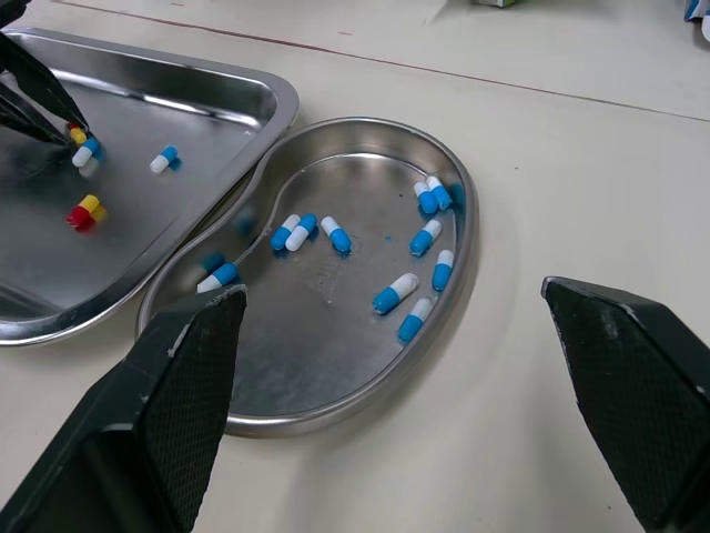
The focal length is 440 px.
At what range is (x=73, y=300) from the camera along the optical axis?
20.2 centimetres

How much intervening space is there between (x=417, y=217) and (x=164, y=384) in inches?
6.86

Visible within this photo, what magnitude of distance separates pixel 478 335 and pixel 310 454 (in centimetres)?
7.9

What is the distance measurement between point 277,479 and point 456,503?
58 mm

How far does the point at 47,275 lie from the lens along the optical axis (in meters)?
0.21

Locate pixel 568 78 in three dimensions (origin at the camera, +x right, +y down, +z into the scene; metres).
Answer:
(0.144, -0.127, 0.290)

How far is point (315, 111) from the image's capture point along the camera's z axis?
0.28 meters

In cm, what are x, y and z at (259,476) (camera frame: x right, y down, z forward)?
(-3.2, 7.0, 14.3)

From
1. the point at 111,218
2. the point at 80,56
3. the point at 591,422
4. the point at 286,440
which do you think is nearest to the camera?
the point at 591,422

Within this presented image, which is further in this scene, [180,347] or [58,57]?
[58,57]

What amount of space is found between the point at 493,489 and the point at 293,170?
0.589ft

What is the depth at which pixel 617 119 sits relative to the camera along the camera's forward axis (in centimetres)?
25.8

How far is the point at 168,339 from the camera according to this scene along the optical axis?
0.228 ft

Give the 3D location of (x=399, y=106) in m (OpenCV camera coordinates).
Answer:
(0.029, -0.104, 0.281)

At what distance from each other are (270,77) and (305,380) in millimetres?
198

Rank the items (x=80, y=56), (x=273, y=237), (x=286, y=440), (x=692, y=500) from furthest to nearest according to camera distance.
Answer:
(x=80, y=56) > (x=273, y=237) > (x=286, y=440) > (x=692, y=500)

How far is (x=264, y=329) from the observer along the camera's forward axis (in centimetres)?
18.4

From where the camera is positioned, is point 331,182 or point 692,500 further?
point 331,182

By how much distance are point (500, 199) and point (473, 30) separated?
7.72 inches

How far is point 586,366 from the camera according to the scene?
84mm

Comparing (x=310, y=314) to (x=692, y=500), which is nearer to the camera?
(x=692, y=500)

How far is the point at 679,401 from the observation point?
2.38 inches

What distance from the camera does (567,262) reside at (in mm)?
193
